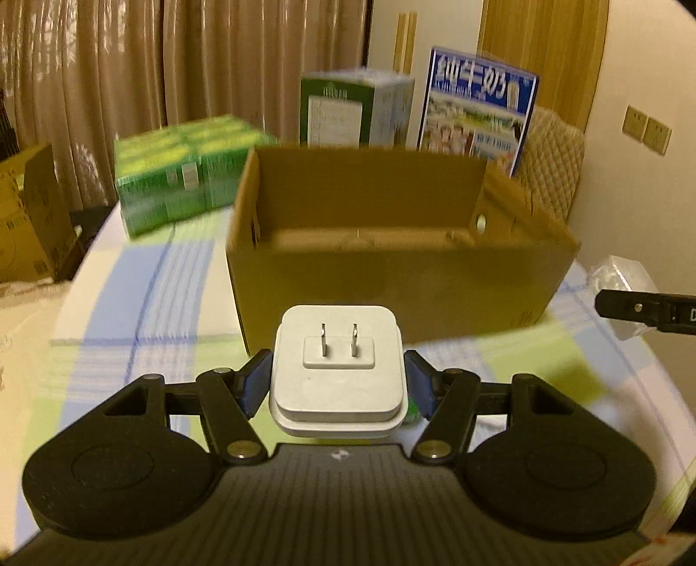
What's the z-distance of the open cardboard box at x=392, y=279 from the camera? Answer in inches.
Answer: 9.8 inches
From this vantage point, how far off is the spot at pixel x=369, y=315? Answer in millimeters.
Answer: 153 millimeters
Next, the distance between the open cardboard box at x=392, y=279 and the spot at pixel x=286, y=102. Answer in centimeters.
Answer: 130.2 centimeters
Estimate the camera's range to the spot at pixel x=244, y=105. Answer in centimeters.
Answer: 124.1 centimeters
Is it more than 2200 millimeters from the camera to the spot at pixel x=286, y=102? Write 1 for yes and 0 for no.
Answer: 0
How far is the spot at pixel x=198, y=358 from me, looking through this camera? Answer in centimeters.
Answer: 28.7 centimeters
